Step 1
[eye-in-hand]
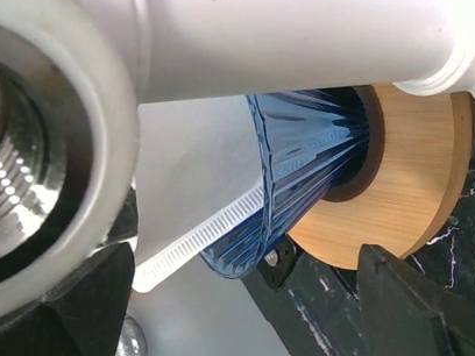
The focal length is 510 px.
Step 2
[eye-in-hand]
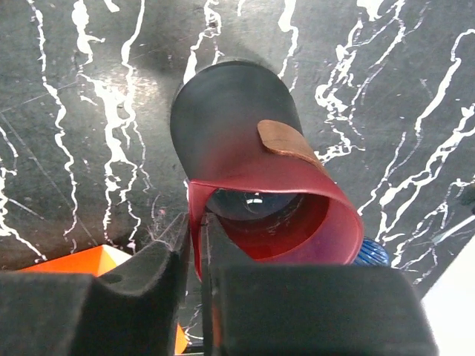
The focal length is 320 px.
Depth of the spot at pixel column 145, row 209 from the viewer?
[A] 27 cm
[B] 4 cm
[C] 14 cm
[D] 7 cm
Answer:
A
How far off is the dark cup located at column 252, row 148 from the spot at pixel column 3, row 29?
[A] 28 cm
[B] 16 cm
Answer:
B
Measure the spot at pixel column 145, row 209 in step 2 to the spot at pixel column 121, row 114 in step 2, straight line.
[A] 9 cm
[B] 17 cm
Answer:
A
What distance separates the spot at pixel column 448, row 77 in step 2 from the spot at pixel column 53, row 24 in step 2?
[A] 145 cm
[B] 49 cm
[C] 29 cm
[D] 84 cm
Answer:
C
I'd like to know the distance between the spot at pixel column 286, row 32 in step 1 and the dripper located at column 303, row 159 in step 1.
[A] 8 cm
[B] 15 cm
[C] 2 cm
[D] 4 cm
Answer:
A
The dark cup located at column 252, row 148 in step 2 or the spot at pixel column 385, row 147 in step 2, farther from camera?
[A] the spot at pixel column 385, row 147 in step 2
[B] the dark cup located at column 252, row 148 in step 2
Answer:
A
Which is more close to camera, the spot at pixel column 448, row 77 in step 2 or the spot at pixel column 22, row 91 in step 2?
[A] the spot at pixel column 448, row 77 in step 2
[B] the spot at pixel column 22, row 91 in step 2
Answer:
B
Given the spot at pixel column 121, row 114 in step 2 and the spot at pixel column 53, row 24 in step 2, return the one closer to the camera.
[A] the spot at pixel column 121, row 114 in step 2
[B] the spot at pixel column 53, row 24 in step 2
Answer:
B
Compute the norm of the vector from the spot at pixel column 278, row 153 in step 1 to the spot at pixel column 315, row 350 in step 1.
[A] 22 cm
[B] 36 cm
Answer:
B
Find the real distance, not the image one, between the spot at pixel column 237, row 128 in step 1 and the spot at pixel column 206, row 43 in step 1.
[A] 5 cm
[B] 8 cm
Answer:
B
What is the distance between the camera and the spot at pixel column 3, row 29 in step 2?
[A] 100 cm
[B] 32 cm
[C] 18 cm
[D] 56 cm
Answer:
C
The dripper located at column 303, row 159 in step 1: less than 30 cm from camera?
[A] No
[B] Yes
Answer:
B
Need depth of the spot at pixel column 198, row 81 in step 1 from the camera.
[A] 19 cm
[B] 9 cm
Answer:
B
